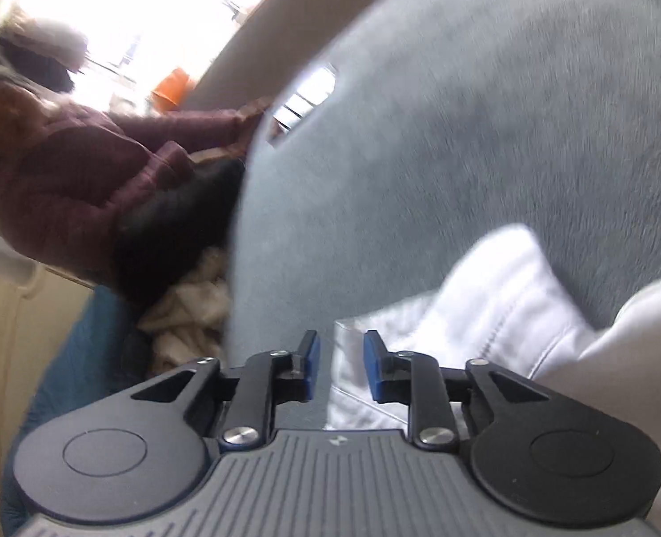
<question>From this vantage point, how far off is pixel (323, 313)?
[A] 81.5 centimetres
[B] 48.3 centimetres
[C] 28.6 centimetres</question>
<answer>[C] 28.6 centimetres</answer>
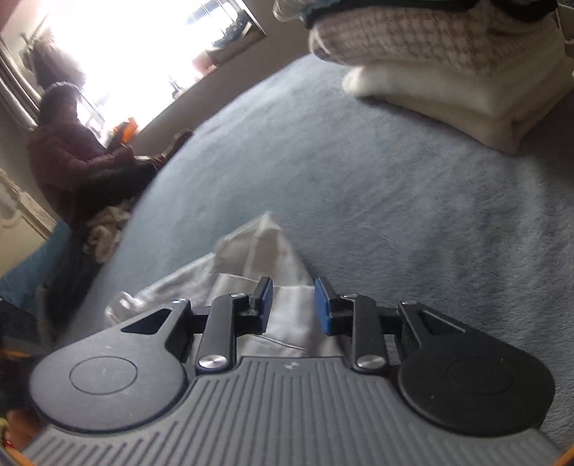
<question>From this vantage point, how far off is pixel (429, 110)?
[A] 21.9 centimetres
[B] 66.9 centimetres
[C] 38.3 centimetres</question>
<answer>[A] 21.9 centimetres</answer>
